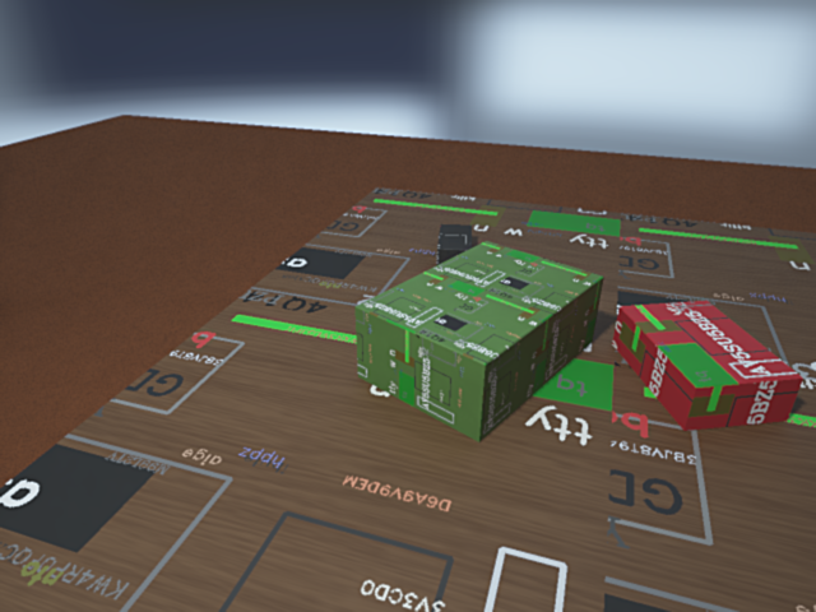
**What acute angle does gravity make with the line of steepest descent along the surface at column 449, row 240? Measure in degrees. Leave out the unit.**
90

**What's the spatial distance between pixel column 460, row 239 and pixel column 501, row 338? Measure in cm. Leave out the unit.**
28

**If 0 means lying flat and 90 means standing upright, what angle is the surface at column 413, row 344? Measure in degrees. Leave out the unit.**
90

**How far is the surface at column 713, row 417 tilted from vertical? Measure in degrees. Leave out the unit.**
0

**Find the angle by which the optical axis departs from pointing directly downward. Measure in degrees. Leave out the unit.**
62

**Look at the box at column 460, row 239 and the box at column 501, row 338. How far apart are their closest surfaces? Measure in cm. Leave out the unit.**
7

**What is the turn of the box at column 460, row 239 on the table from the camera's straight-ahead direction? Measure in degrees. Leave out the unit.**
5

